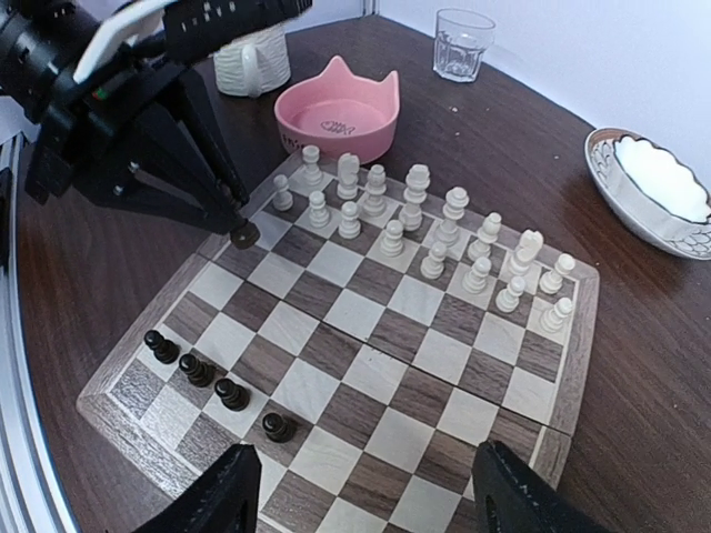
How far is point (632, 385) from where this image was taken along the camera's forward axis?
0.23 m

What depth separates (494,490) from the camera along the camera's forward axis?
0.08 metres

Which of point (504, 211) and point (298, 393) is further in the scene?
point (504, 211)

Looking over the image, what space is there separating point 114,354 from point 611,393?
357mm

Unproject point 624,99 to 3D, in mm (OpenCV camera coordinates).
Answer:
(368, -228, 402)

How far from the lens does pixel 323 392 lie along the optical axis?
0.21 meters

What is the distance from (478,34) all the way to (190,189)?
440mm

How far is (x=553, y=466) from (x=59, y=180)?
0.29 metres

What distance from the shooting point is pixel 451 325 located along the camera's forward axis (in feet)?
0.77

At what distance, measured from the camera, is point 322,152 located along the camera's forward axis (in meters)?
0.34

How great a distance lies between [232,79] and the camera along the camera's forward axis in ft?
1.35

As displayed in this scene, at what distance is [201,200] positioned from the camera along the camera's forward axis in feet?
0.56

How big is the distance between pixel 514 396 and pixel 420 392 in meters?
0.06

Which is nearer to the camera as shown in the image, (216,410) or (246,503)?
(246,503)

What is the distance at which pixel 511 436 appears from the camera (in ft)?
0.63

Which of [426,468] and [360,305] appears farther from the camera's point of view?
[360,305]

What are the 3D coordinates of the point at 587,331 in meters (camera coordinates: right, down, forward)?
(0.162, 0.049, 0.234)

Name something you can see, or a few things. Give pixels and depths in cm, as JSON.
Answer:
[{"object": "pink cat-shaped bowl", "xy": [337, 111], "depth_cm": 40.1}, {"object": "white mug", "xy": [250, 61], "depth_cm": 36.9}]
